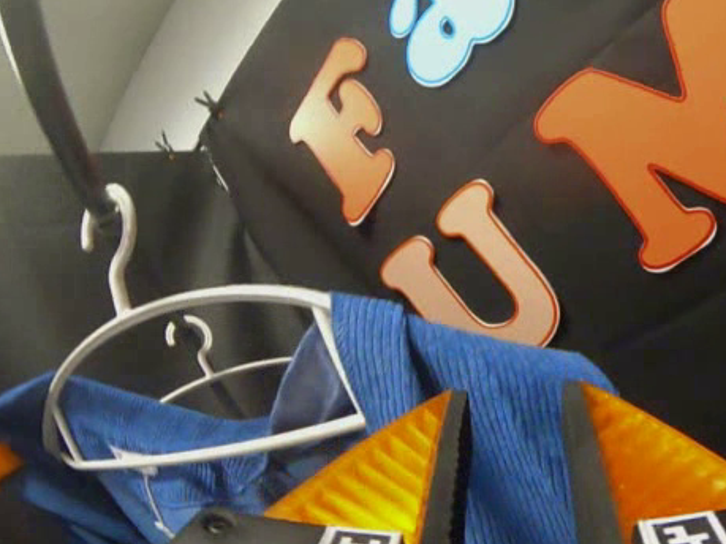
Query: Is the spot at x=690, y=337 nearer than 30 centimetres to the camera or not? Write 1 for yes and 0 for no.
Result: 0
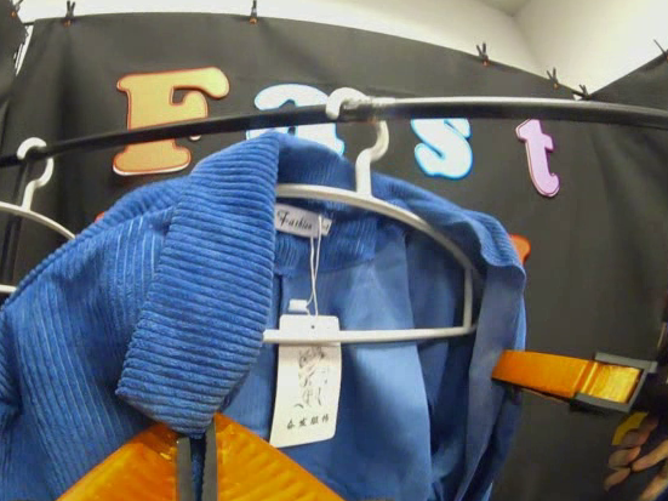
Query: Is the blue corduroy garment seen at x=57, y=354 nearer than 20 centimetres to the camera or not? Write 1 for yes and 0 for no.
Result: 1
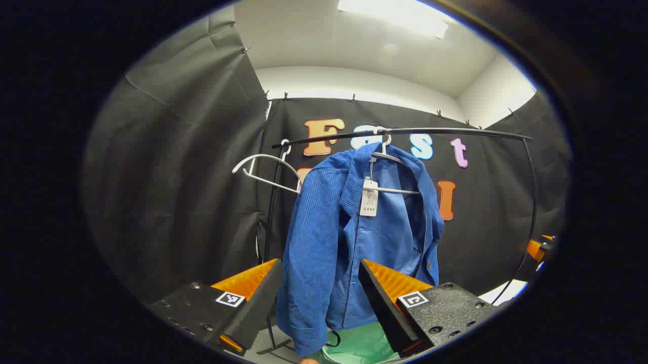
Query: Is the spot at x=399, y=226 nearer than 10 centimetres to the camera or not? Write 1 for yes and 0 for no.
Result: 0
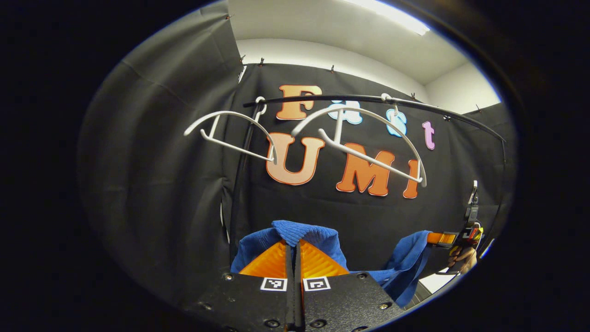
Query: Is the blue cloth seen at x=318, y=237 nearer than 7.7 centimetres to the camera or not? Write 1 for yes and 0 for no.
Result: 0
